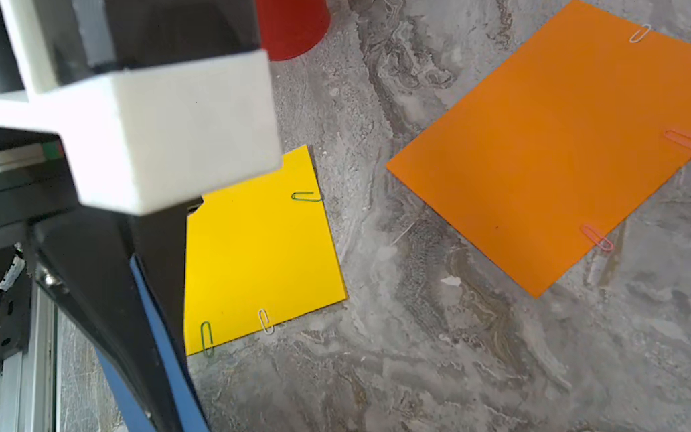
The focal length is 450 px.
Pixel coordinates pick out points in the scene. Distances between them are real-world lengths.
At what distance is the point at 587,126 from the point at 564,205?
67 millimetres

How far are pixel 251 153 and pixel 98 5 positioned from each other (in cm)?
3.0

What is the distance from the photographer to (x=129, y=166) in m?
0.065

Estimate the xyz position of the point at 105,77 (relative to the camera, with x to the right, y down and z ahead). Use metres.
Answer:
(-0.035, -0.019, 0.061)

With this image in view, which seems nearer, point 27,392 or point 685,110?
point 685,110

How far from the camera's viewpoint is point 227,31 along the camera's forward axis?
0.236 feet

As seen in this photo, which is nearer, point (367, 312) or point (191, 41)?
point (191, 41)

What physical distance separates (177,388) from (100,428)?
27.3 cm

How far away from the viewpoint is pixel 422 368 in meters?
0.300

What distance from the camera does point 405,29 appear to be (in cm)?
46.9

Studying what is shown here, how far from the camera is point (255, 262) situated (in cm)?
37.5

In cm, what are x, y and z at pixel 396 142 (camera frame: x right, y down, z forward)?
(4.1, -5.9, 40.0)

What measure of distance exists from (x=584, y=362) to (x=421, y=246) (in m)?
0.121

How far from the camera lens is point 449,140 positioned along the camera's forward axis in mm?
384

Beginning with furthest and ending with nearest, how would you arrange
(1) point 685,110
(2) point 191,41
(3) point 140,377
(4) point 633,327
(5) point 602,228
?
(1) point 685,110 > (5) point 602,228 > (4) point 633,327 > (3) point 140,377 > (2) point 191,41

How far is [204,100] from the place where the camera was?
0.231 ft

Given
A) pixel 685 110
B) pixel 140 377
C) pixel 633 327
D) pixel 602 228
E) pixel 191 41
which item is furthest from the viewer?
pixel 685 110

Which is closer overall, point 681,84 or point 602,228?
point 602,228

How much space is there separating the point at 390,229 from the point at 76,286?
0.874 feet

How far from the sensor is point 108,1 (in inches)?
2.40

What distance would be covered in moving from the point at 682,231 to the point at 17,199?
0.350 m

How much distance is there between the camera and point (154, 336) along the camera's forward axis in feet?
0.426

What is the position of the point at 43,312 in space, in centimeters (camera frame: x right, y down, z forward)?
(-30.3, 9.0, 41.2)
